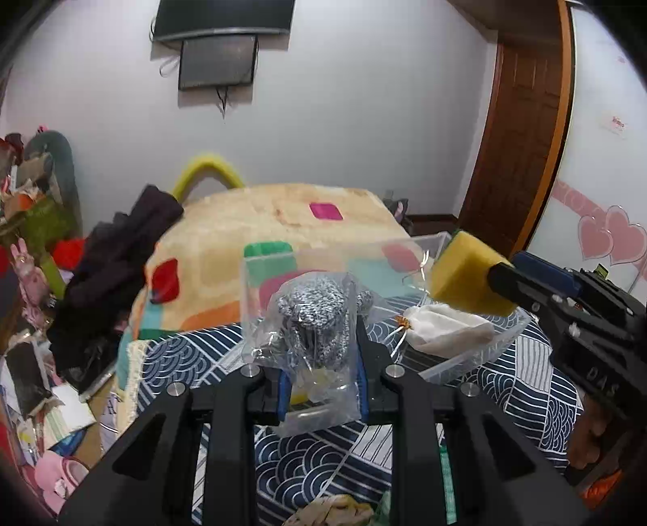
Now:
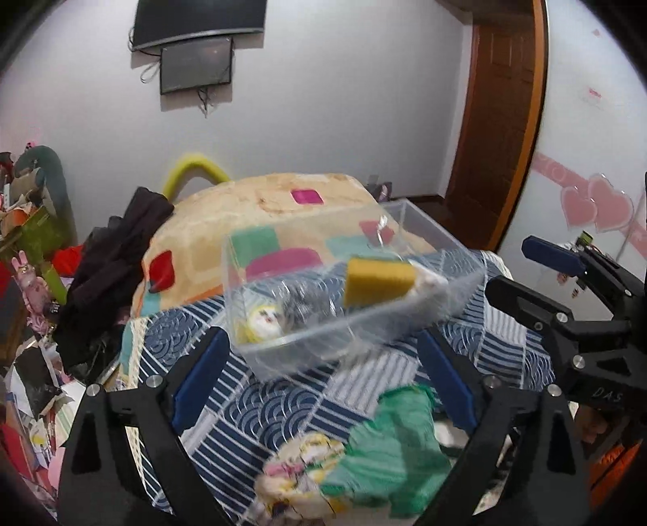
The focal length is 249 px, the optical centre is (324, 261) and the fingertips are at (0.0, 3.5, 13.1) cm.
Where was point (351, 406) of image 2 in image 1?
[378, 463]
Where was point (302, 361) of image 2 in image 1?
[327, 418]
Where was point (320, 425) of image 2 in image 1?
[344, 484]
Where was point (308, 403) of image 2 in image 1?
[332, 460]
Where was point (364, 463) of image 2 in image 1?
out of view
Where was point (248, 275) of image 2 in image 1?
[262, 298]
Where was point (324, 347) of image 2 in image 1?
[353, 403]
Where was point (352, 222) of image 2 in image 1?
[374, 245]
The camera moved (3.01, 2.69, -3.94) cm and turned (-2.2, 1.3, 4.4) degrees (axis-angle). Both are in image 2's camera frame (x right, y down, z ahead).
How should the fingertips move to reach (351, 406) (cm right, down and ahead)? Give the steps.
Same point in image 1: (378, 463)
Lens distortion: too large to triangulate
Depth ≈ 20.2 cm
Right of the camera ≈ 2.6 cm
Down from the camera ≈ 13.4 cm
Offset = (right, down, depth) - fingertips = (2.6, 13.4, 20.2) - (0.0, 3.5, 13.1) = (2.6, 9.9, 7.1) cm
Between the fingers? no
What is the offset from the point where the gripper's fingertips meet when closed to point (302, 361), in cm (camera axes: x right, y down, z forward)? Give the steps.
Same point in image 1: (327, 418)
Lens distortion: too large to triangulate
Depth ≈ 20.6 cm
Right of the camera ≈ -1.9 cm
Down from the camera ≈ 8.8 cm
Offset = (right, down, depth) - fingertips = (-1.9, 8.8, 20.6) - (0.0, 3.5, 13.1) = (-1.9, 5.3, 7.5) cm
Between the fingers? no
